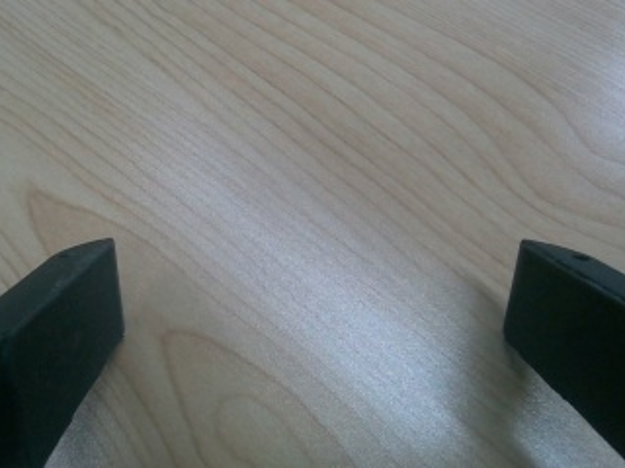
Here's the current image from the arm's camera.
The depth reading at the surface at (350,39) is 14.6cm.
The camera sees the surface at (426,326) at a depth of 10.3cm.
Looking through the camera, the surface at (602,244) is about 11.6cm away.
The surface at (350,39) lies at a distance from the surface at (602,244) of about 9.7cm.
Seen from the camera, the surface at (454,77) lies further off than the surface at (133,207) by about 3.0cm.
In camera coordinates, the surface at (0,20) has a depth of 14.1cm.
